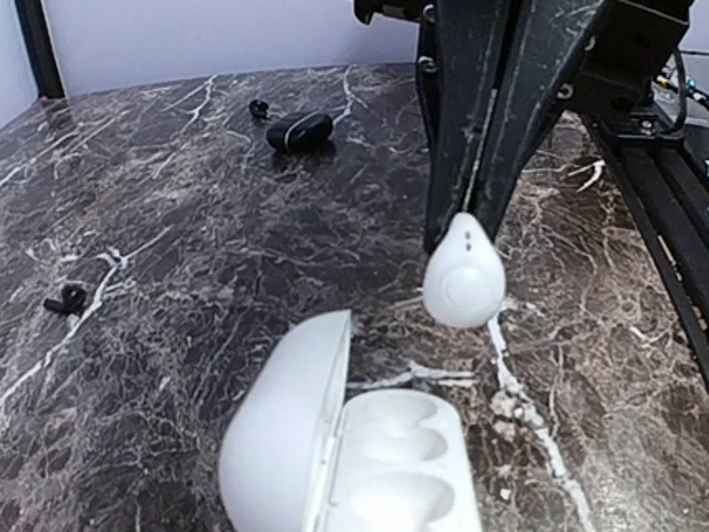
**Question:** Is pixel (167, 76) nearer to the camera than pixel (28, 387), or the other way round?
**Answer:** pixel (28, 387)

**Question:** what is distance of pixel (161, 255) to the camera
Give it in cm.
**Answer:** 35.2 cm

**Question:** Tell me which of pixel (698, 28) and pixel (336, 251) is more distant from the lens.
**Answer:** pixel (698, 28)

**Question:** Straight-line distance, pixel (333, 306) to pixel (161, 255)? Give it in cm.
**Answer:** 13.0 cm

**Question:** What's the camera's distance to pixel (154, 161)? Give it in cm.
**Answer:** 47.8 cm

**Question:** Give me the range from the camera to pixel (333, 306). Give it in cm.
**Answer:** 29.7 cm

